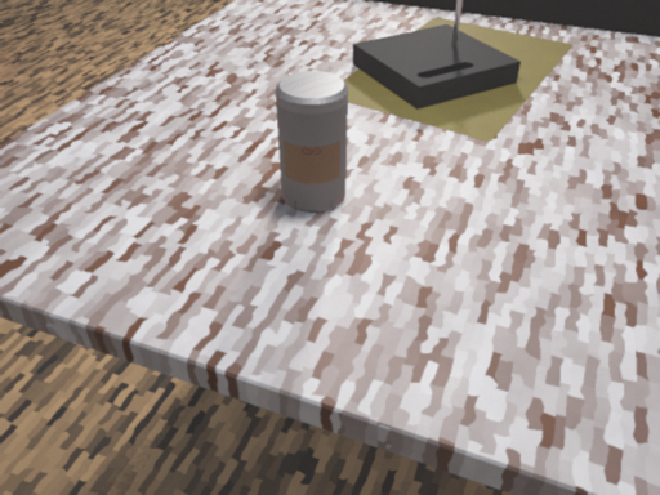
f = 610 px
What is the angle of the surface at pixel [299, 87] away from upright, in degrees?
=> 90°.
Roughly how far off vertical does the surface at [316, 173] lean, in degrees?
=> 0°.
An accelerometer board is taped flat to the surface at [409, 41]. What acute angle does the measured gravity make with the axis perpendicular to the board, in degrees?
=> 0°.
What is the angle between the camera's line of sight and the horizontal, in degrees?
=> 39°.
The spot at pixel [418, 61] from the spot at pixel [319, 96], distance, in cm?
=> 33.6 cm.
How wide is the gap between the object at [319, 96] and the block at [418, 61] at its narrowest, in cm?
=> 19.9 cm.
